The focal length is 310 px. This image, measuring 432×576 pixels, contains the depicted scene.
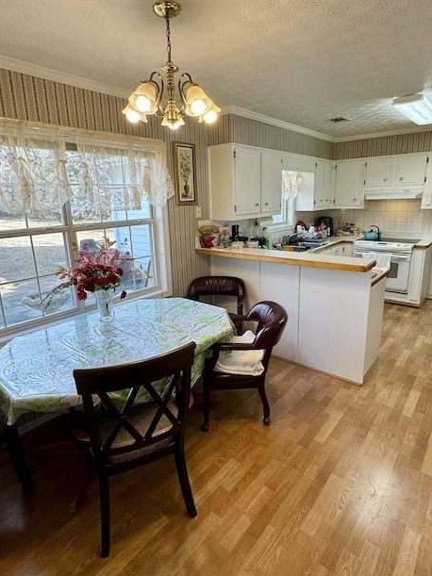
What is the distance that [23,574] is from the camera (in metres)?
1.42

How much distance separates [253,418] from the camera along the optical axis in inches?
91.2

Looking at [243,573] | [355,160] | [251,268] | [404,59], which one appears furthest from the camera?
[355,160]

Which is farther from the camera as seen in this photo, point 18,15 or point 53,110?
point 53,110

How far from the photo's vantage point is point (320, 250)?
404 cm

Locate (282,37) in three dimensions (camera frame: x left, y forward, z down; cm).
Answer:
(-38, 169, -145)

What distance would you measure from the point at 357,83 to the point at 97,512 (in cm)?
347

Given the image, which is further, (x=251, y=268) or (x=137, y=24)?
(x=251, y=268)

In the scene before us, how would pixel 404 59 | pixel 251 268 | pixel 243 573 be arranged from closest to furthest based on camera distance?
1. pixel 243 573
2. pixel 404 59
3. pixel 251 268

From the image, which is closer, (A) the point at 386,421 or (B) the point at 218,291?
(A) the point at 386,421

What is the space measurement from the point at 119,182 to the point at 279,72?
1.52m

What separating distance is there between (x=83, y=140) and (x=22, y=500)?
2334mm

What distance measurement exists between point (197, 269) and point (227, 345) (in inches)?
62.3

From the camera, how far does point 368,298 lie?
241cm

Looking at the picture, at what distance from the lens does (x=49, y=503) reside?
1.74 meters

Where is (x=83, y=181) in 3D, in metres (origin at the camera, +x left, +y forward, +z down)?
(1.01, 2.34, -0.83)

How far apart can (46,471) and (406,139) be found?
5.49 m

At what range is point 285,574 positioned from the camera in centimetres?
138

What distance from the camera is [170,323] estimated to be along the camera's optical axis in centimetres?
216

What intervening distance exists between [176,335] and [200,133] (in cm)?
226

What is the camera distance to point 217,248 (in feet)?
10.6

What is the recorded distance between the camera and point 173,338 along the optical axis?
193 centimetres

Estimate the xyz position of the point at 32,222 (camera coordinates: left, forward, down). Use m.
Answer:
(1.33, 2.24, -0.49)
